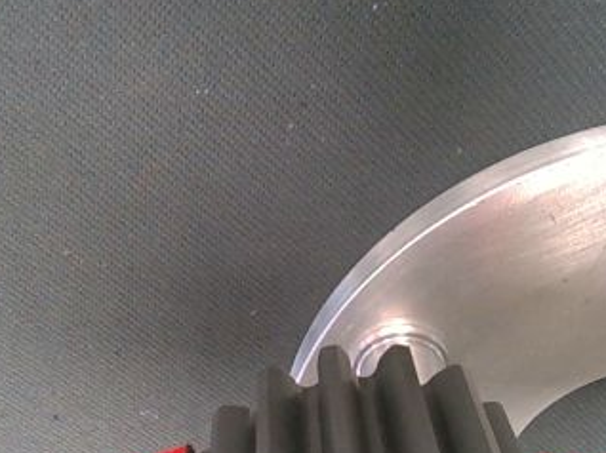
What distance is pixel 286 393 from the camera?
8.4 centimetres

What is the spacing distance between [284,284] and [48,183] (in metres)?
0.04

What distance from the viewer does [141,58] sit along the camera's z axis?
115 millimetres

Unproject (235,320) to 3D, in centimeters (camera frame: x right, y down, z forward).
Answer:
(-1.3, 1.7, 13.5)

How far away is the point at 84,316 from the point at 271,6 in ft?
0.21

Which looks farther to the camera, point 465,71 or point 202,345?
point 202,345

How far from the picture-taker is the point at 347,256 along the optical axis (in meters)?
0.13

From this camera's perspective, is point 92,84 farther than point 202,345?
No

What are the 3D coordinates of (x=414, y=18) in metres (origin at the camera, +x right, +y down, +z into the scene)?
(0.016, -0.030, 0.113)

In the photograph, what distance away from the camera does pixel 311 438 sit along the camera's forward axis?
0.08 metres

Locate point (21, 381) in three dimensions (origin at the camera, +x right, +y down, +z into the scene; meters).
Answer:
(-0.055, 0.030, 0.142)

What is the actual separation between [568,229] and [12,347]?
102mm

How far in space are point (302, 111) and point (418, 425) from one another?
0.191 feet

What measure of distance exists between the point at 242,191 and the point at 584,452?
3.44 inches

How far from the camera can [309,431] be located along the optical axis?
0.08 metres

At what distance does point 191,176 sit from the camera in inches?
4.85

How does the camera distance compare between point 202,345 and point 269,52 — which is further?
point 202,345

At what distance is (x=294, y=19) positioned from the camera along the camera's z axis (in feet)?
0.37

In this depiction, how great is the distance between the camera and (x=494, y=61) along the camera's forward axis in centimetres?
11.5

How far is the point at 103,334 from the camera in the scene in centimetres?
13.7

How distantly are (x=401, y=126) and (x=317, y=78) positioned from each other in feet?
0.05
